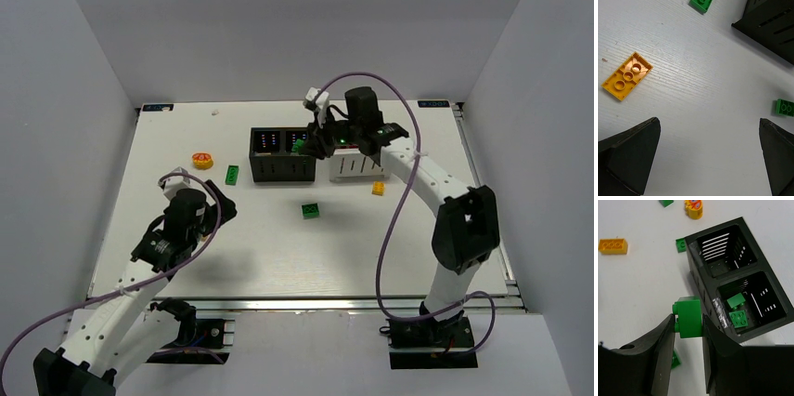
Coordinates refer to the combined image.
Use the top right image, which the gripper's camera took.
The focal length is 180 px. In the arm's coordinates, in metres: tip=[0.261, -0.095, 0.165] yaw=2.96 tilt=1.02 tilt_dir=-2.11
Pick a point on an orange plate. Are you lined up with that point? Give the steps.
Orange plate: at (626, 76)
Spot straight below the gripper: (664, 115)
Gap right in the image: about -0.056 m
Gap up in the image: about 0.056 m
Image right, in the arm's axes = (cos(yaw), sin(yaw)) = (cos(2.96), sin(2.96)) = (-0.984, 0.181)
Image up, in the arm's axes = (-sin(yaw), cos(yaw)) = (-0.181, -0.984)
Move = gap right * image right + gap up * image up = -0.056 * (-0.984, 0.181) + 0.056 * (-0.181, -0.984) = (0.045, -0.065) m
Goal = tip + move = (0.261, -0.095) + (0.045, -0.065) = (0.306, -0.160) m
Length of the move = sqrt(0.045^2 + (-0.065)^2) = 0.079 m
Lined up (within 0.02 m)? 0.079 >= 0.02, so no
